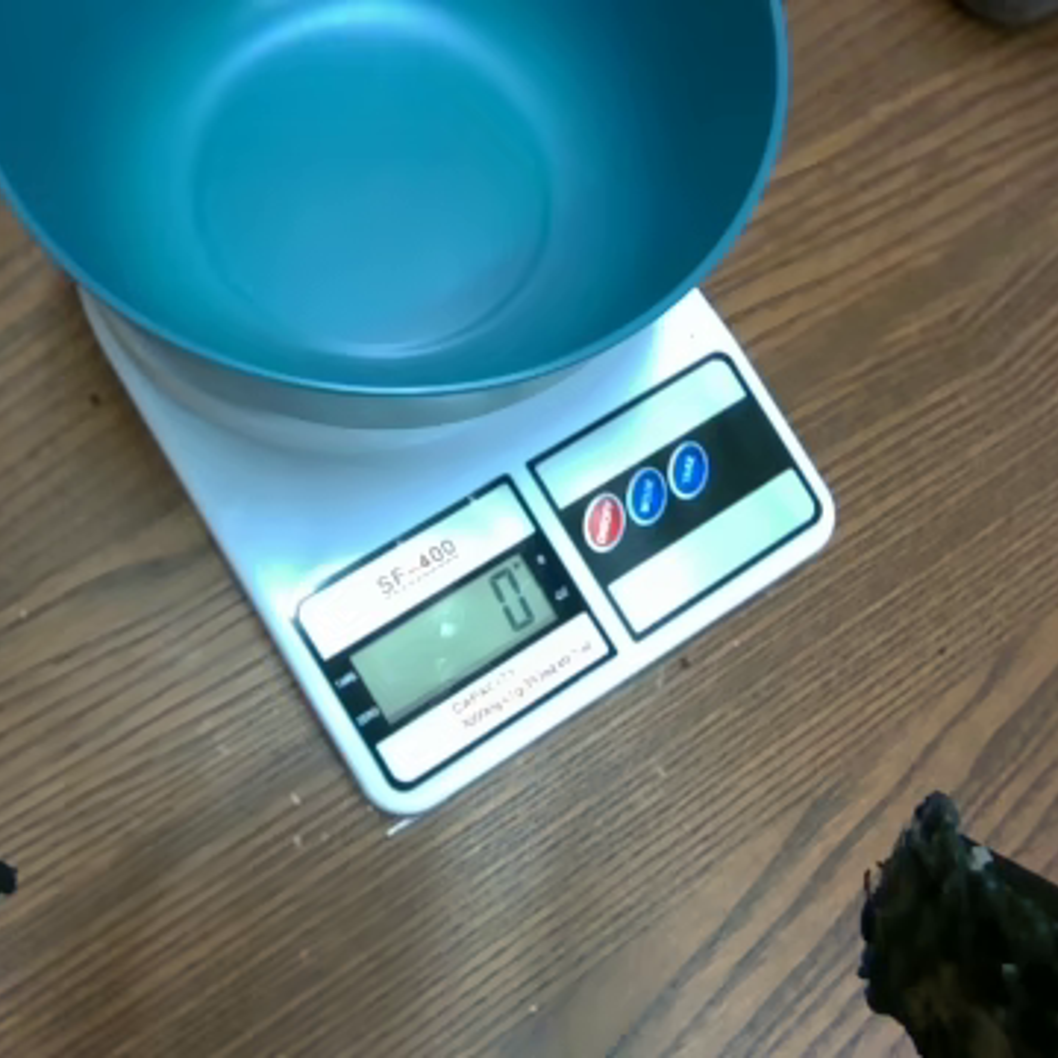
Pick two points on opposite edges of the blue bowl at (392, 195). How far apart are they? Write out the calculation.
Real span ≈ 14.2 cm
Opposite edges: (7, 196), (756, 196)
Span in the image = 756 − 7 = 749 px
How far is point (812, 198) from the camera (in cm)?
31.0
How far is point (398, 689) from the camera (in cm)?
24.0
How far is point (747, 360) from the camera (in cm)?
27.1
